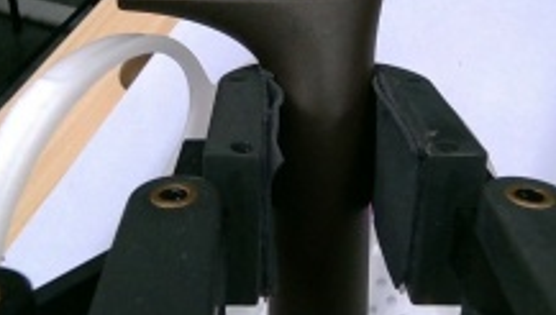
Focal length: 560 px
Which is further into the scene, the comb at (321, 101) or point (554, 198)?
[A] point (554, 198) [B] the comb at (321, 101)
[B] the comb at (321, 101)
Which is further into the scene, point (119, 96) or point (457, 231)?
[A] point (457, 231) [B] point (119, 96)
[B] point (119, 96)
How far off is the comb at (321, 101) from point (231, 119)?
19 millimeters
